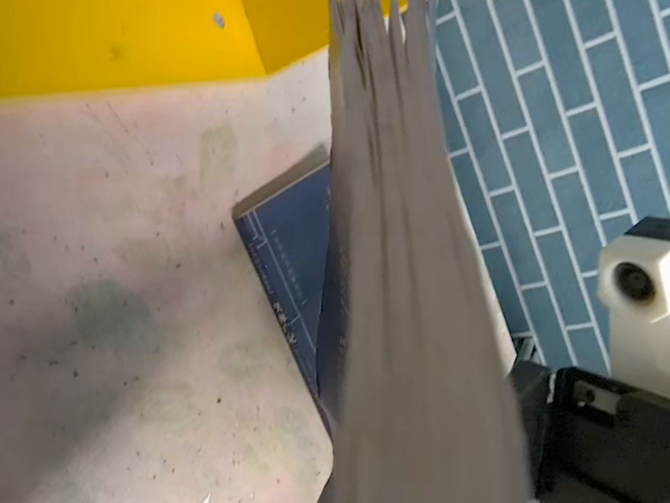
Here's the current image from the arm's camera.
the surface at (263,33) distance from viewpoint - 383mm
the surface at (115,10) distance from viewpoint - 297mm
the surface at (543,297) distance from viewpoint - 745mm
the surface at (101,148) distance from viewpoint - 290mm
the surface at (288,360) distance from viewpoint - 368mm
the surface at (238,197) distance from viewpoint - 360mm
